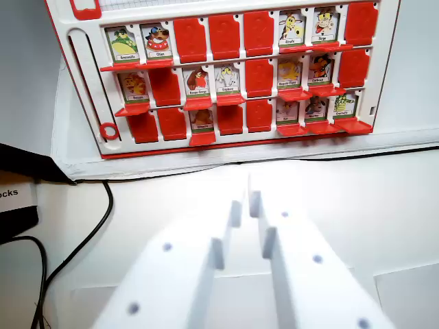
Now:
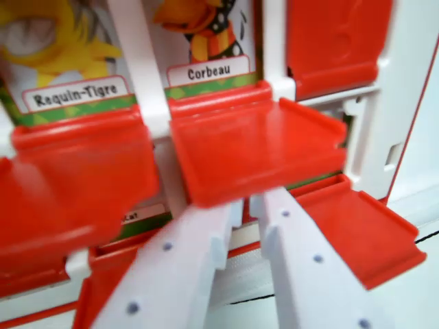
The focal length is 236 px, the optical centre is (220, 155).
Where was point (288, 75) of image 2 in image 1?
[338, 82]
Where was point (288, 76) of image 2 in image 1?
[338, 82]
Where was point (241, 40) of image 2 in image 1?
[327, 73]
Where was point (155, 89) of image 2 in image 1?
[306, 83]
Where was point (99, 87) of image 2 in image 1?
[292, 82]
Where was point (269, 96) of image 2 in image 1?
[332, 86]
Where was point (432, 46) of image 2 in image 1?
[382, 77]
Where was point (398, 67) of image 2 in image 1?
[370, 82]
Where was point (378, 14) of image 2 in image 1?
[363, 68]
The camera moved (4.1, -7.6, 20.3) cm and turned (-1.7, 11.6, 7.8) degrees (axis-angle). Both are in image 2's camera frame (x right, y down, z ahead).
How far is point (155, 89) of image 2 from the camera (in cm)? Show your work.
Match in image 1: (306, 83)
Lens distortion: small
Without the rotation = (306, 83) rotated by (1.7, -11.6, -7.8) degrees = (245, 71)
Shift in x = 245 - 155 = 90 px
Pixels from centre = 245 - 220 = 25 px
Depth = (focal length * move right - pixels from centre * move ahead) / shift = (236 * 4.1 - 25 * 20.3) / 90 = (967.6 - 507.5) / 90 = 460.1 / 90 = 5.1 cm
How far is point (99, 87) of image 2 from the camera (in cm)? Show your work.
Match in image 1: (292, 82)
Lens distortion: small
Without the rotation = (292, 82) rotated by (1.7, -11.6, -7.8) degrees = (232, 71)
Shift in x = 232 - 99 = 133 px
Pixels from centre = 232 - 220 = 12 px
Depth = (focal length * move right - pixels from centre * move ahead) / shift = (236 * 4.1 - 12 * 20.3) / 133 = (967.6 - 243.6) / 133 = 724 / 133 = 5.4 cm
